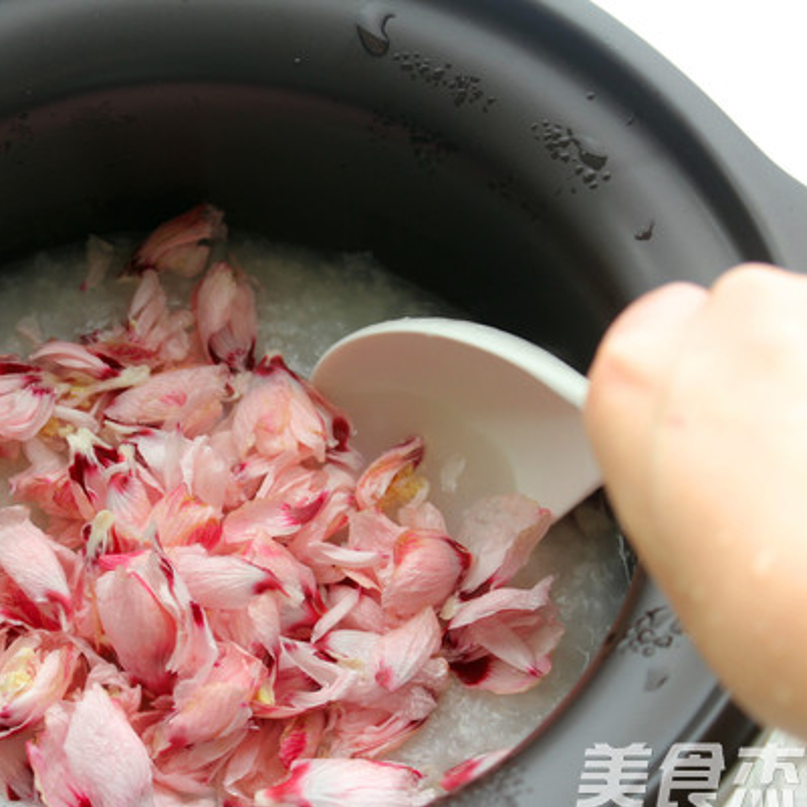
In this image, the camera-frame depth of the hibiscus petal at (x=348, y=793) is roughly 345 millimetres.
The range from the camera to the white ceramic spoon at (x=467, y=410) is 403 millimetres.
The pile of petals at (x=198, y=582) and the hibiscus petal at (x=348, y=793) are 52 millimetres apart.
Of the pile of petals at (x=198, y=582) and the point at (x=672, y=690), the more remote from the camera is the pile of petals at (x=198, y=582).
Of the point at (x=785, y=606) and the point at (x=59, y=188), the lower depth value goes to the point at (x=785, y=606).
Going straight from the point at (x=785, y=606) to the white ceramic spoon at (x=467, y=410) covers 160 millimetres.
